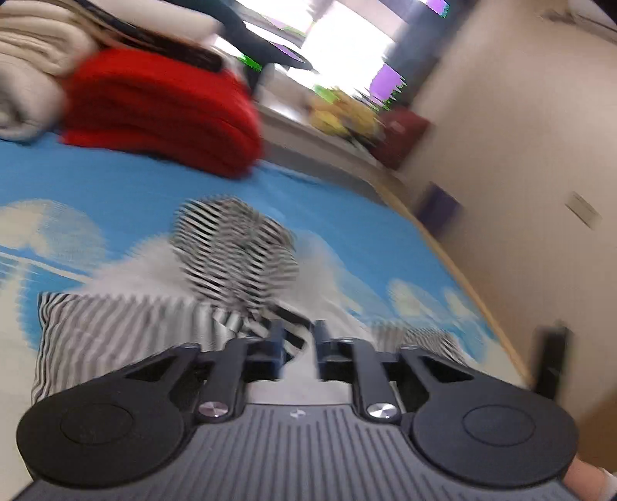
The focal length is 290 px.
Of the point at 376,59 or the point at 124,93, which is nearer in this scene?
the point at 124,93

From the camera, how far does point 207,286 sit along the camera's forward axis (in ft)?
1.49

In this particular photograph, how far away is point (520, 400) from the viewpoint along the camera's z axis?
2.01 inches

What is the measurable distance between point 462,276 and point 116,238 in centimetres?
119.9

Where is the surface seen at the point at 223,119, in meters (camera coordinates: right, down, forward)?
(-0.191, -0.339, 0.632)

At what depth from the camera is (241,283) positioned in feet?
1.64

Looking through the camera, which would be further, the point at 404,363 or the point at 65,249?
the point at 65,249

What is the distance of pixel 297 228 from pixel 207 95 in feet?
1.35

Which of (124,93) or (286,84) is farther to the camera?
(286,84)

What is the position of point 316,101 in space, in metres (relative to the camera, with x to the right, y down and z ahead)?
(0.083, -0.825, 1.357)

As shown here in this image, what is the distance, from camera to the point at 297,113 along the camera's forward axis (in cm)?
131.0

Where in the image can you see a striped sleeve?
[115,331]

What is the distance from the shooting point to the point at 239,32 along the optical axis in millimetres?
644

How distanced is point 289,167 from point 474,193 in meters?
1.01

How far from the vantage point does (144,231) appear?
463 millimetres

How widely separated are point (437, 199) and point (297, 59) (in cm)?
107.6

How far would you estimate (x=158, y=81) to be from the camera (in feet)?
1.60

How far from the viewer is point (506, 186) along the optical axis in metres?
1.17
